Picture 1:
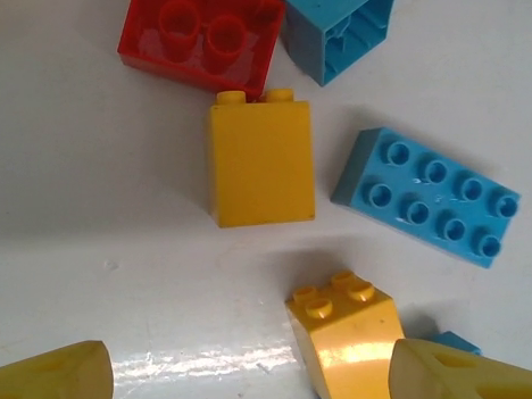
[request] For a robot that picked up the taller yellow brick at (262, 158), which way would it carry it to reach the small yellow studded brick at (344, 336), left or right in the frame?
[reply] right
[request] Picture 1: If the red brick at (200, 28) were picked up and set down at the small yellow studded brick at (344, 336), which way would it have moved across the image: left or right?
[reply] right
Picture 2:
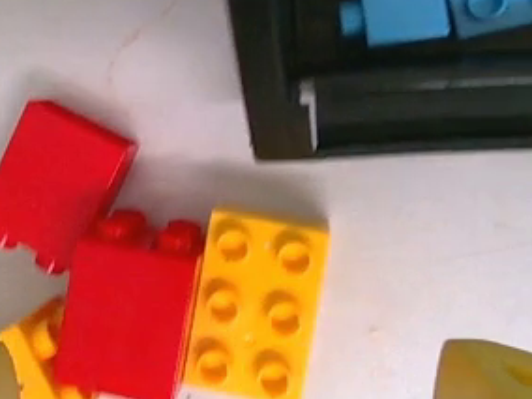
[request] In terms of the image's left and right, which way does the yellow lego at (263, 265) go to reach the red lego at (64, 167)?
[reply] left
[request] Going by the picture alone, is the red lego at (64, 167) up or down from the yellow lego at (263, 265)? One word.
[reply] up
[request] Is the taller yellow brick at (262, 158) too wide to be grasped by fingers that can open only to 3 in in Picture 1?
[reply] no
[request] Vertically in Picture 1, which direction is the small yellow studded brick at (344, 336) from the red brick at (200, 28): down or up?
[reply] down
